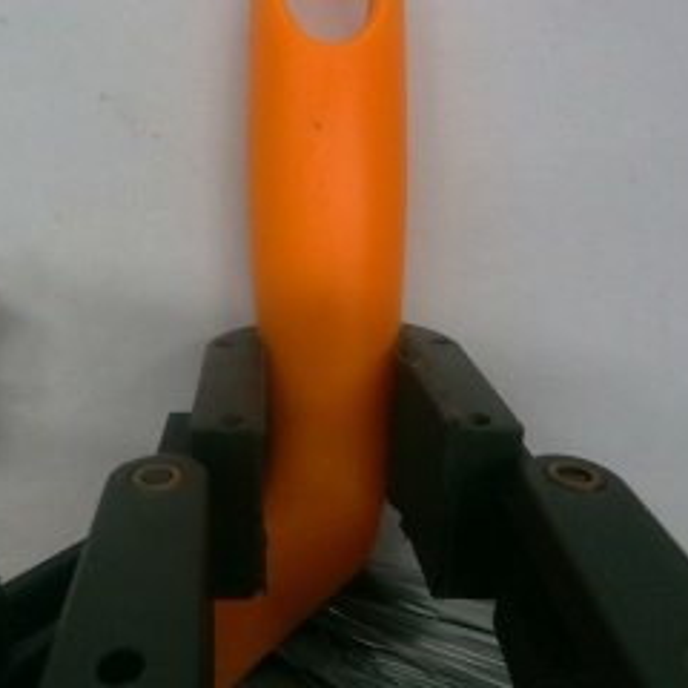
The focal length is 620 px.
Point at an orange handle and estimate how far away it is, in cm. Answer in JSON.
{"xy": [328, 101], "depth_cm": 8.1}
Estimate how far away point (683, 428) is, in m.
0.108
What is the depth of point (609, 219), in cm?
10.7
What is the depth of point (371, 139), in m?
0.082
